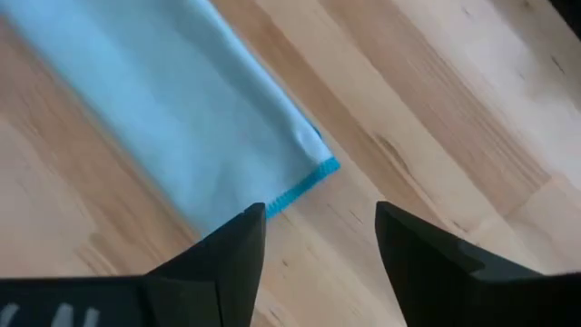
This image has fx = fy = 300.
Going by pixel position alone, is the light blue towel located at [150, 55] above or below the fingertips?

Above

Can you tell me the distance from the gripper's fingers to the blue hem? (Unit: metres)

Approximately 0.069m

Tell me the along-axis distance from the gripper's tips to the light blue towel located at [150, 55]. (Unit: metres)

Approximately 0.086m

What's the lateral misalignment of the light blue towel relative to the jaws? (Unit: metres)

Left: 0.096m

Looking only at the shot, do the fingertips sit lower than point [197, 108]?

Yes

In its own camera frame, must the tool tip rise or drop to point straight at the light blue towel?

Up

